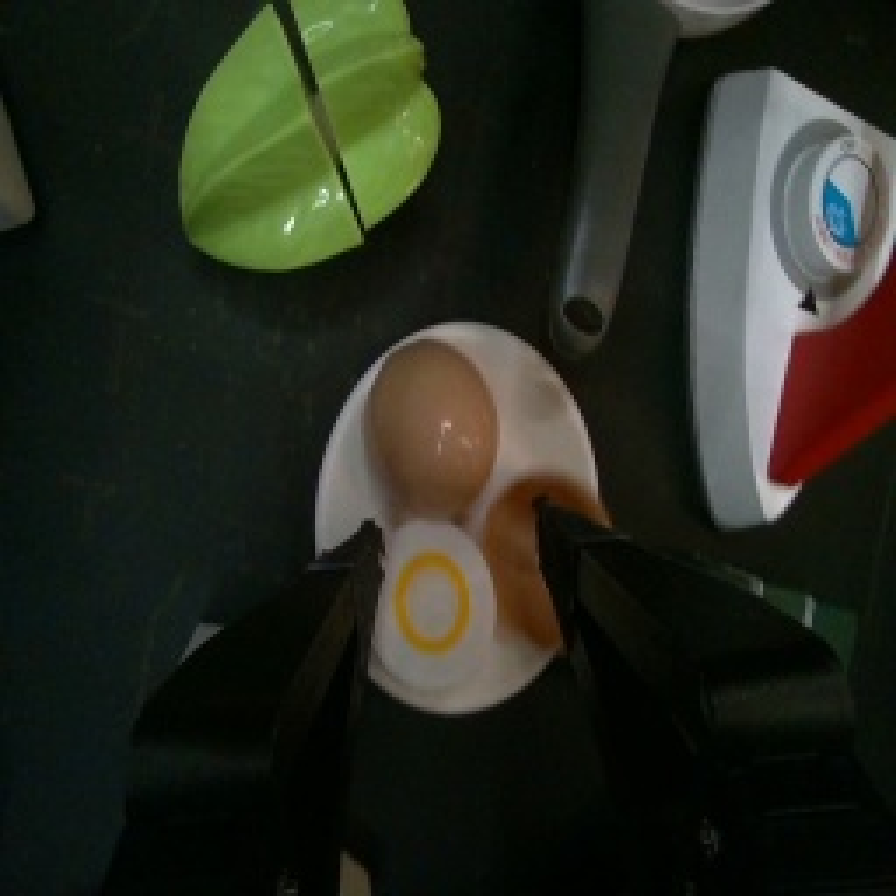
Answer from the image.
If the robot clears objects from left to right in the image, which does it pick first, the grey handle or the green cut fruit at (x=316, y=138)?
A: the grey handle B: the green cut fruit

B

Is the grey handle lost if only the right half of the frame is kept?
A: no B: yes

A

